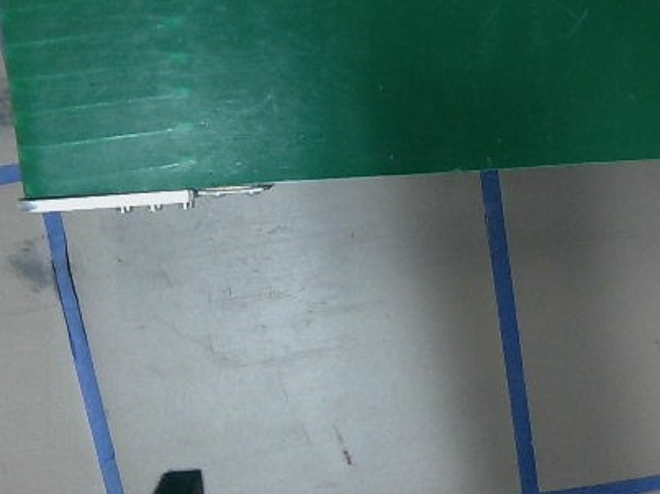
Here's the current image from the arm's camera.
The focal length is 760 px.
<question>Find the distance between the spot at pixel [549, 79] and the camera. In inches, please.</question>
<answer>The camera sees the spot at pixel [549, 79] at a depth of 12.7 in.</answer>
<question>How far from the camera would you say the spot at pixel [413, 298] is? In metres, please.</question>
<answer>The spot at pixel [413, 298] sits 0.426 m from the camera.</answer>
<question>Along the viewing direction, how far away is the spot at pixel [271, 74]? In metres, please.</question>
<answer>The camera is separated from the spot at pixel [271, 74] by 0.331 m.</answer>
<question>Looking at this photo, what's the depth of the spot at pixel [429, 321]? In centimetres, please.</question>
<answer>The z-distance from the camera to the spot at pixel [429, 321] is 42.8 cm.</answer>
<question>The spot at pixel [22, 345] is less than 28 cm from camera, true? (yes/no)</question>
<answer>no</answer>
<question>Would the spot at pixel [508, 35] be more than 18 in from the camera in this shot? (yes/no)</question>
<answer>no</answer>
